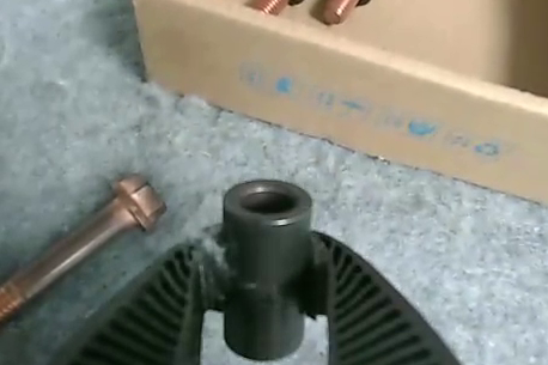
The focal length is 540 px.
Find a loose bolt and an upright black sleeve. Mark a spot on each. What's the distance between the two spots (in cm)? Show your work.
Loose bolt: at (41, 274), depth: about 15.1 cm
Upright black sleeve: at (265, 274), depth: about 10.9 cm
Gap across the image: about 6.6 cm
Depth gap = 15.1 - 10.9 = 4.2 cm
Distance = sqrt(gap across the image^2 + depth gap^2) = sqrt(6.6^2 + 4.2^2) = 7.8 cm
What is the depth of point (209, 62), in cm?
16.7
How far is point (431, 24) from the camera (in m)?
0.223
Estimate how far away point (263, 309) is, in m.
0.112
